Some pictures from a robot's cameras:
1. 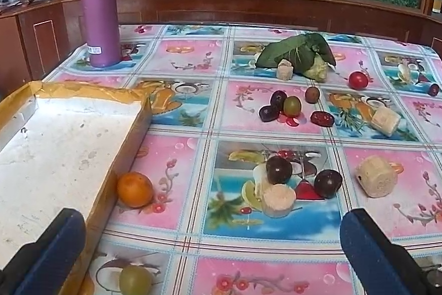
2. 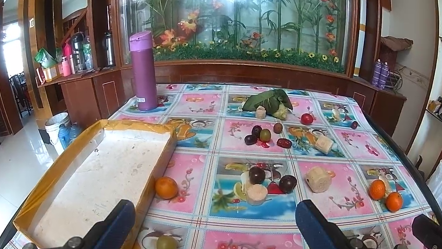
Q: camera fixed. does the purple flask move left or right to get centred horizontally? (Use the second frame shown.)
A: Right.
